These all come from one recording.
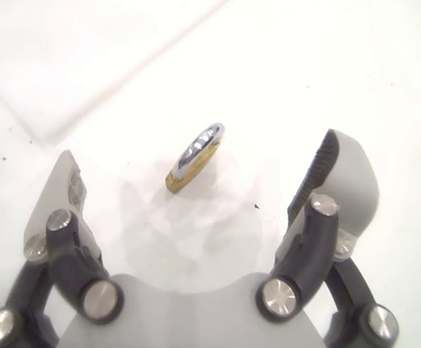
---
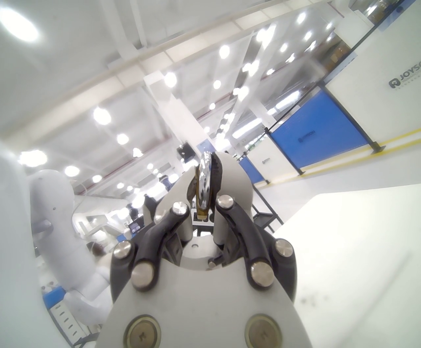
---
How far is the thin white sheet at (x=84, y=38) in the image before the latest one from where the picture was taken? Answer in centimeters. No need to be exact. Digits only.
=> 18
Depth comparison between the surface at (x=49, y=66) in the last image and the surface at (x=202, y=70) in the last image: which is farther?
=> surface at (x=202, y=70) in the last image
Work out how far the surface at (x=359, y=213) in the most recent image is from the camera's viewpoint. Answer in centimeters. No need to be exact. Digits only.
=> 41
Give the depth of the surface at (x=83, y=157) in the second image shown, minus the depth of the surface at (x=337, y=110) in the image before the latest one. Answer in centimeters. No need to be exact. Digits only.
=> 465
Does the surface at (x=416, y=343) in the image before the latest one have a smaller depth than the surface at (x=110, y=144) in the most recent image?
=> yes
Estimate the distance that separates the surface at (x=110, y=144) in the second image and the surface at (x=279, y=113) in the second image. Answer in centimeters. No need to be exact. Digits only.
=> 665
